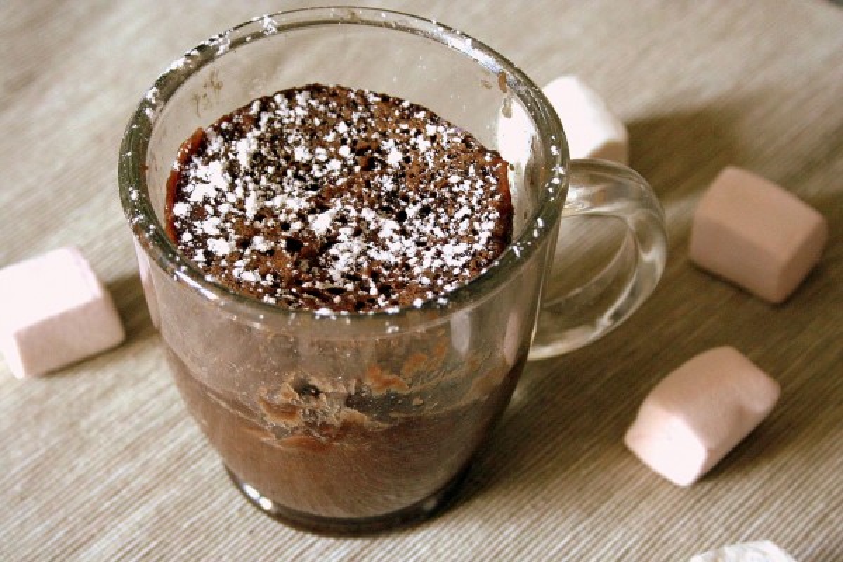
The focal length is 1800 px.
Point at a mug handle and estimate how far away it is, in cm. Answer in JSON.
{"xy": [620, 269], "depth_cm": 37.0}
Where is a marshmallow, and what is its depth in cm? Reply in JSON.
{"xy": [700, 413], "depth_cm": 36.5}
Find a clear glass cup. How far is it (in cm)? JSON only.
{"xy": [380, 366], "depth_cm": 31.1}
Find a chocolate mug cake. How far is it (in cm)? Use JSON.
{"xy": [343, 257], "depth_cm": 32.4}
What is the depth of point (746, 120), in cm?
43.3
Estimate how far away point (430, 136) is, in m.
0.347
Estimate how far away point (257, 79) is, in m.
0.356
